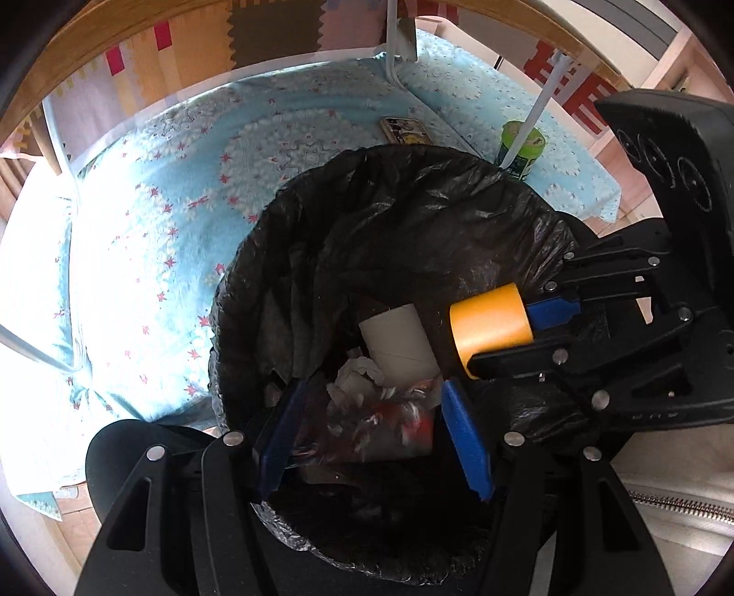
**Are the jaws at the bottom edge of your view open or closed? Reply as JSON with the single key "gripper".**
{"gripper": "open"}

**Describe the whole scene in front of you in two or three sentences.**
I'm looking down into a round bin lined with a black plastic bag, with a cardboard tube, crumpled paper and a clear wrapper inside. A second black gripper reaches in from the right, holding an orange cylinder over the bin. Behind the bin is light blue fabric with a floral pattern, with a phone-like object and a green container lying on it.

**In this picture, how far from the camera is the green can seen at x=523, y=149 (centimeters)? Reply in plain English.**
Judging by eye, the green can seen at x=523, y=149 is 33.0 cm from the camera.

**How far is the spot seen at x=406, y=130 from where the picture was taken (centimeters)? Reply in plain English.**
Relative to the camera, the spot seen at x=406, y=130 sits at a depth of 36.7 cm.

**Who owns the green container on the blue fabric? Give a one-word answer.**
Unknown

